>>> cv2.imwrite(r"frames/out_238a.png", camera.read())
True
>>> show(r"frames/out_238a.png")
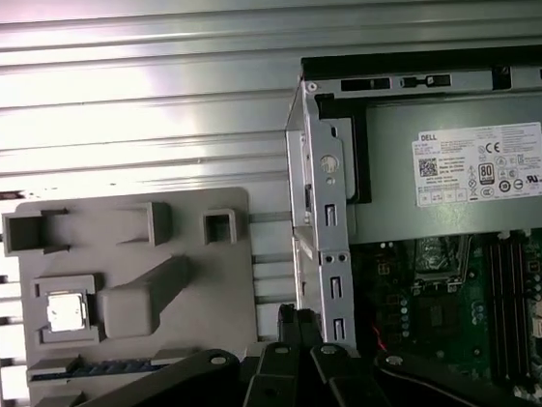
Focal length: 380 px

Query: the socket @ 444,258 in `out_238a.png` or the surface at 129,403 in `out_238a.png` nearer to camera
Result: surface at 129,403 in `out_238a.png`
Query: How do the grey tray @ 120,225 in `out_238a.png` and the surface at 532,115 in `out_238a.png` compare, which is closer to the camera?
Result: surface at 532,115 in `out_238a.png`
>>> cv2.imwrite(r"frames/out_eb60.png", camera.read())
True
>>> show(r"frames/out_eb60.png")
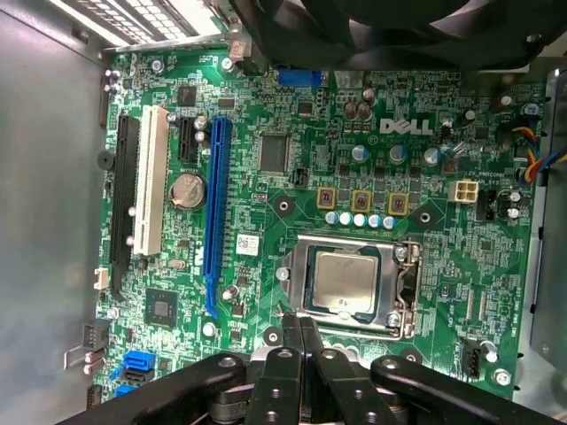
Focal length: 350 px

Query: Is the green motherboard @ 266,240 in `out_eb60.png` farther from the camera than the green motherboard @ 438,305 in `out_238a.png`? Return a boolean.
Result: false
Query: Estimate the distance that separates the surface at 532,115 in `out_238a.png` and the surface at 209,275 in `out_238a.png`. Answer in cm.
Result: 28.4
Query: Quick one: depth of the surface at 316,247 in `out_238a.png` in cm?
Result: 20.1
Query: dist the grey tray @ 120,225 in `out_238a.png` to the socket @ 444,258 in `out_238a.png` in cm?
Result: 30.8
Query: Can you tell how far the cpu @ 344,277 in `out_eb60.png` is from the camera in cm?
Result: 18.6
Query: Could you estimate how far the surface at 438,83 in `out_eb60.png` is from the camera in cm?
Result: 17.9
